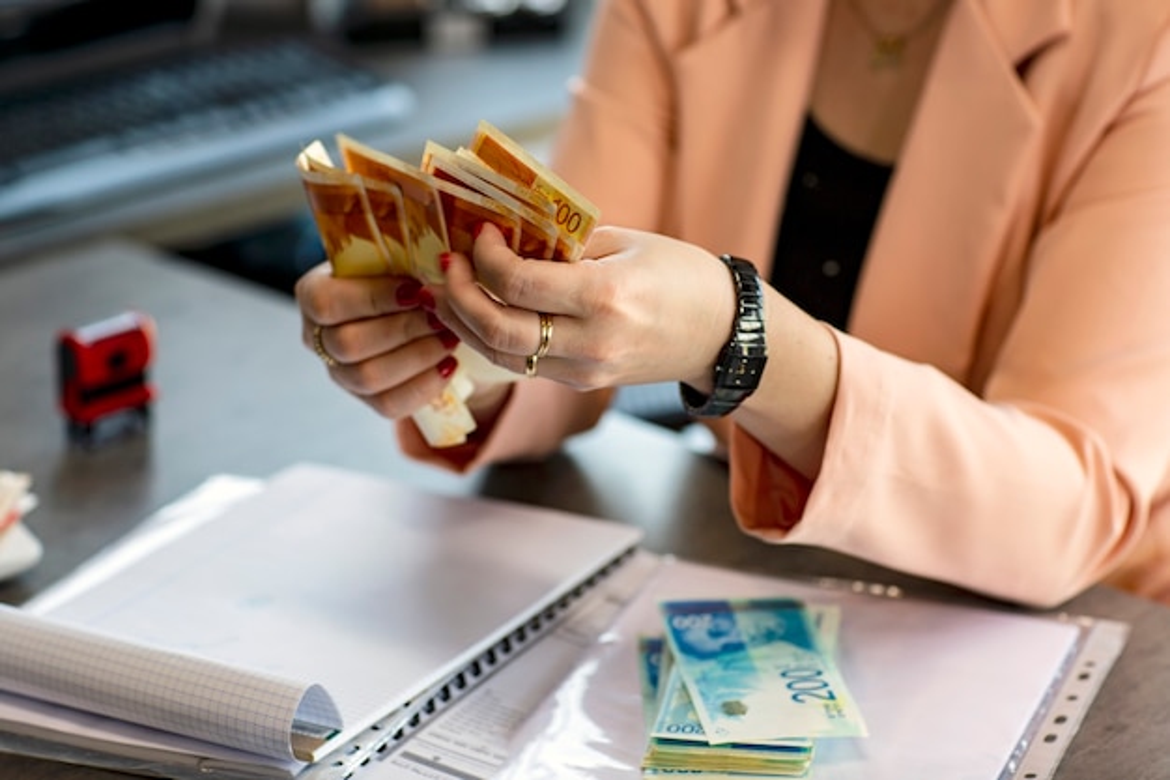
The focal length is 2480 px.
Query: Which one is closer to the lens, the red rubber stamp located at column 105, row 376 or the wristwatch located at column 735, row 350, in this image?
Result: wristwatch
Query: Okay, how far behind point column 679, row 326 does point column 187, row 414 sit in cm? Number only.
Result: 32
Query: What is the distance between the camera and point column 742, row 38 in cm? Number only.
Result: 141
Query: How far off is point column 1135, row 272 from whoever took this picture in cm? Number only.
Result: 121
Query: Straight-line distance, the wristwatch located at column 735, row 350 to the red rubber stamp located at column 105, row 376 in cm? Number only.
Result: 41
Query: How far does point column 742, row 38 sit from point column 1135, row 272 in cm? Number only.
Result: 30
